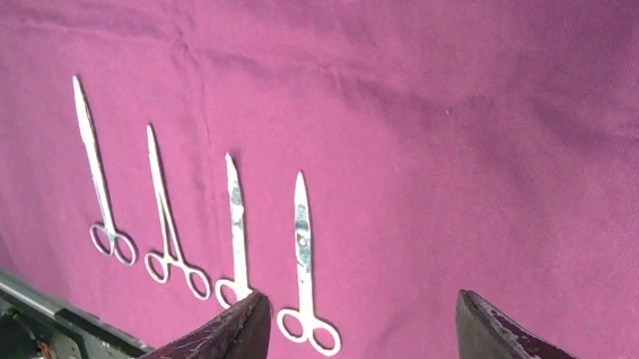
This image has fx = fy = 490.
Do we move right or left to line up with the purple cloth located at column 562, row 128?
right
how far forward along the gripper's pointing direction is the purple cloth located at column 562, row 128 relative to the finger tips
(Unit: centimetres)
9.0
